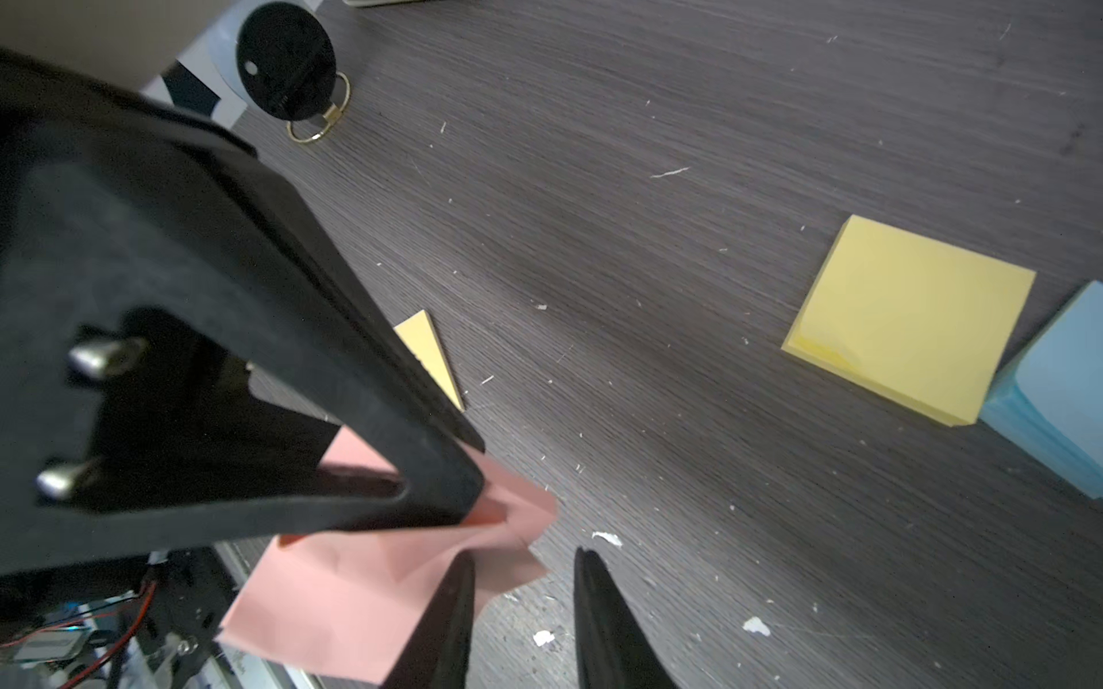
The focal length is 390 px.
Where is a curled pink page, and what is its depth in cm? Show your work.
Location: (327, 608)
Edges: (258, 655), (524, 480)
Apparent span = √((524 − 258)² + (655 − 480)²) = 318 px
Actual span ≈ 7.3 cm
Depth = focal length × actual span ÷ apparent span = 390 × 7.3 ÷ 318 = 9.0 cm
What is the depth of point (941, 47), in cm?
22.2
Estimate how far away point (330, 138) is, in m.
0.36
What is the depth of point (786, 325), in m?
0.21
